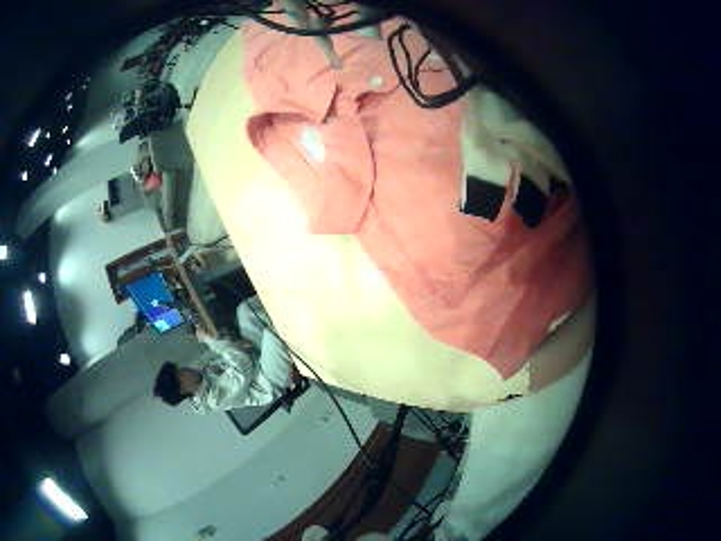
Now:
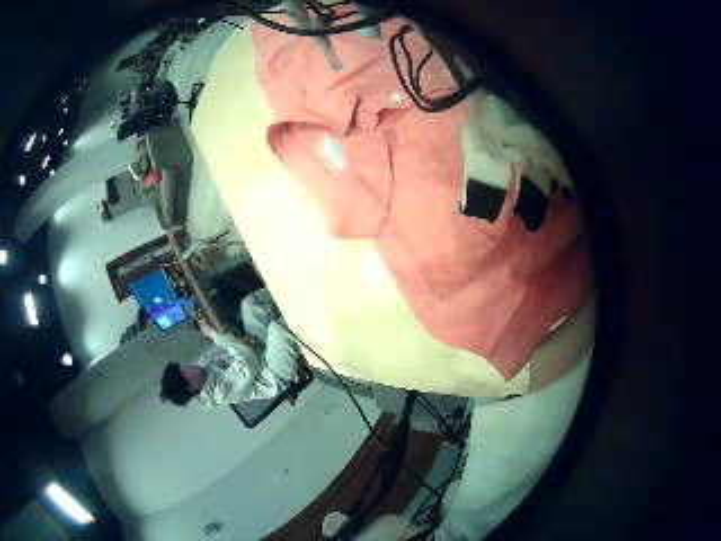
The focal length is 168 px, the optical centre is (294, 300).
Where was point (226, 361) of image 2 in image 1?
[221, 367]
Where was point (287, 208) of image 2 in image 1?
[271, 207]
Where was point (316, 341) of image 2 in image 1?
[305, 350]
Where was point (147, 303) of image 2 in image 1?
[145, 305]
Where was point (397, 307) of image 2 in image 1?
[388, 313]
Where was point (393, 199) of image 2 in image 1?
[375, 190]
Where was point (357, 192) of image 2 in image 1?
[337, 184]
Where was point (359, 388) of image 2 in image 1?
[354, 396]
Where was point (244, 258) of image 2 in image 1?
[240, 262]
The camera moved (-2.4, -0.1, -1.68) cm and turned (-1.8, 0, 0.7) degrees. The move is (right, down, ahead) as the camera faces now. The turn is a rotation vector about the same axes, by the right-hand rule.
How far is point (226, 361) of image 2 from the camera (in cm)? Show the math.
In image 1: (221, 367)
Lens distortion: too large to triangulate
Estimated depth ≈ 107.0 cm
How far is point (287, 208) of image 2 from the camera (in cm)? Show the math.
In image 1: (271, 207)
Lens distortion: too large to triangulate
Estimated depth ≈ 23.3 cm
